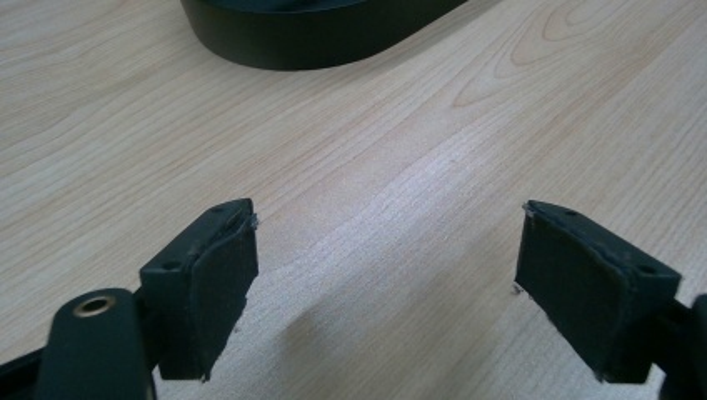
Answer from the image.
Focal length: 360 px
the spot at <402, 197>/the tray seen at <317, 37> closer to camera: spot at <402, 197>
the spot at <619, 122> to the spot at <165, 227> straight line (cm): 19.5
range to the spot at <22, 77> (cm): 19.4
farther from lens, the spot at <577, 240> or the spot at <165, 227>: spot at <165, 227>
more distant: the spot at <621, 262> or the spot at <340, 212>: spot at <340, 212>
